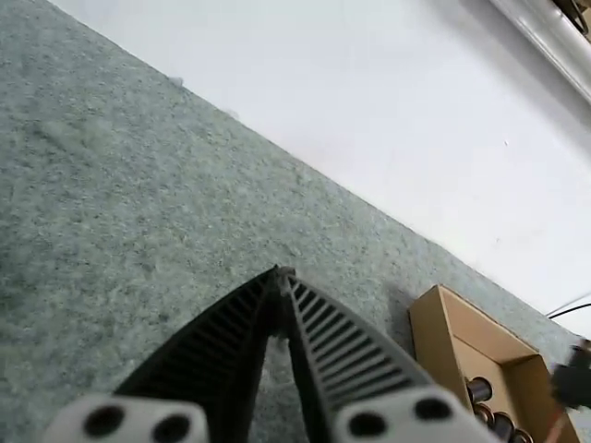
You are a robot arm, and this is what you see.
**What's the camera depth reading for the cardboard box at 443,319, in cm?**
about 35.8 cm

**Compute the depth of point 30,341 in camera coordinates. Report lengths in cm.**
about 18.8 cm

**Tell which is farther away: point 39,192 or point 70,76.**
point 70,76

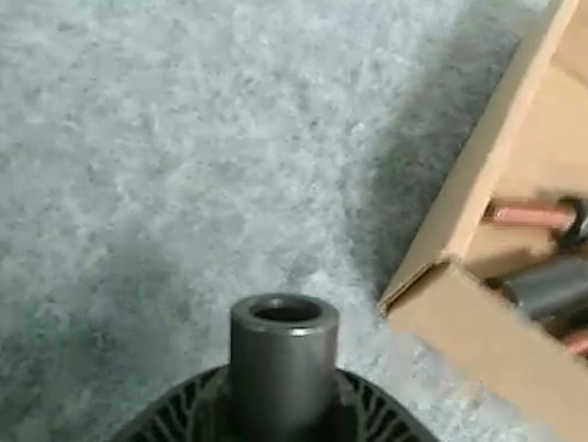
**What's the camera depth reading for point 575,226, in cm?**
about 21.8 cm

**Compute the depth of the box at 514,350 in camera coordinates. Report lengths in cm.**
about 17.0 cm

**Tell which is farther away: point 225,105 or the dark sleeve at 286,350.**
point 225,105

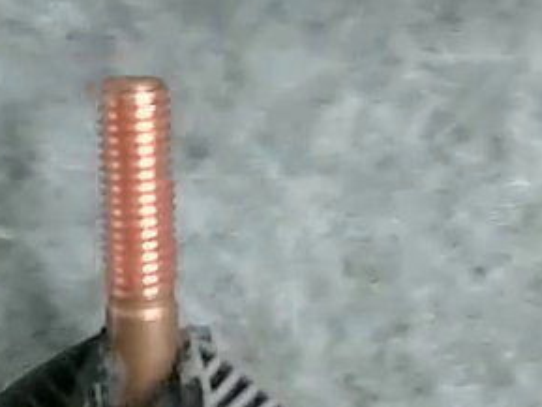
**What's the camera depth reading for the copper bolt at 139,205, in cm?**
about 11.6 cm

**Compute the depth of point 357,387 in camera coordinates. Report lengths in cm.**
about 17.8 cm

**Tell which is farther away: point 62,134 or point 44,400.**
point 62,134

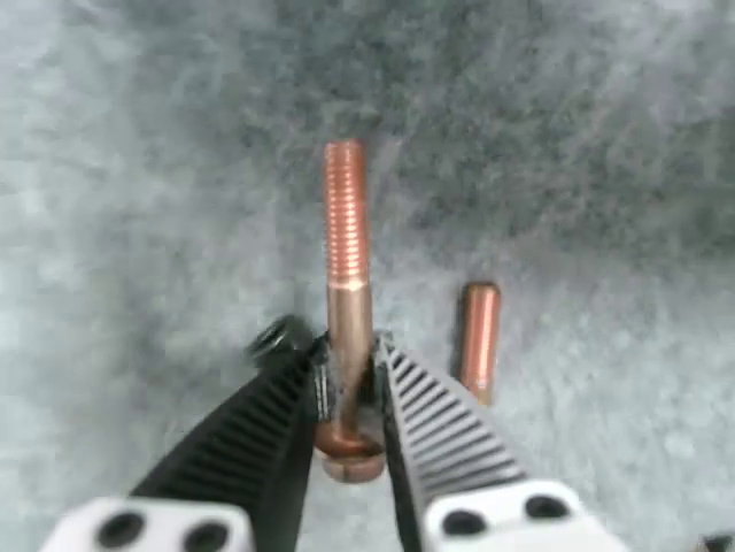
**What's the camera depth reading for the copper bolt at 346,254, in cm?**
about 11.9 cm

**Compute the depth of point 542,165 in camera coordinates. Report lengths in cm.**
about 14.5 cm

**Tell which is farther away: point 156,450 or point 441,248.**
point 156,450

